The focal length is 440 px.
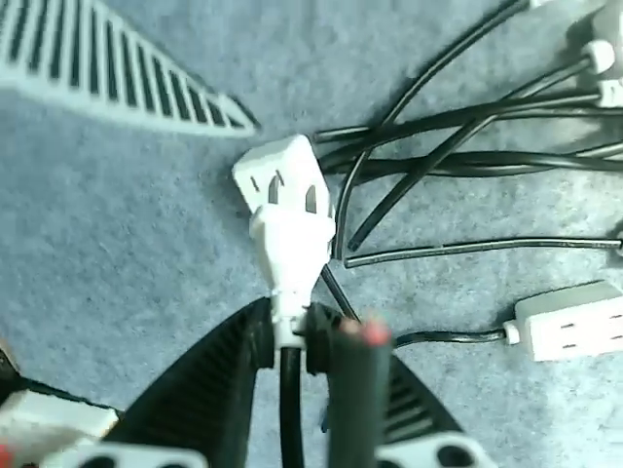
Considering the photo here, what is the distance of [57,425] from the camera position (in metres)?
0.22

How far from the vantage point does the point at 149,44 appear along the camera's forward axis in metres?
0.17

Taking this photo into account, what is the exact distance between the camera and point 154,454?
7.4 centimetres

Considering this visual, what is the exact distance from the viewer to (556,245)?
20.8 cm

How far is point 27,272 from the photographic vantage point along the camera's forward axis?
209 mm

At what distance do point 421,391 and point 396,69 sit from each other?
5.10 inches

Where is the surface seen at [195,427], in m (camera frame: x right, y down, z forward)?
(-0.023, 0.036, 0.081)

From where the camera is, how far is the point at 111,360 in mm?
230

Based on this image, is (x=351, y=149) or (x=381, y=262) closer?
(x=351, y=149)

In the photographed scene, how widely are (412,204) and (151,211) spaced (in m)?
0.12

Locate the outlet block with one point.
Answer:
(573, 326)

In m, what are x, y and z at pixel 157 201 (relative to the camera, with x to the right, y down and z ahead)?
(-0.074, -0.015, 0.197)

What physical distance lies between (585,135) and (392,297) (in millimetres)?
112

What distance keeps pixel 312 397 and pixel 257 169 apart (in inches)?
5.50

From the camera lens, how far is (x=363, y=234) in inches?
7.76

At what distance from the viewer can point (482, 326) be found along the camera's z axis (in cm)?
22.9

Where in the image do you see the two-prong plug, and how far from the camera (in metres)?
(292, 249), 0.136 metres

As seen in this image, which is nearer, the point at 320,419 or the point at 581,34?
the point at 581,34

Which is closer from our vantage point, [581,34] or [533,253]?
[581,34]
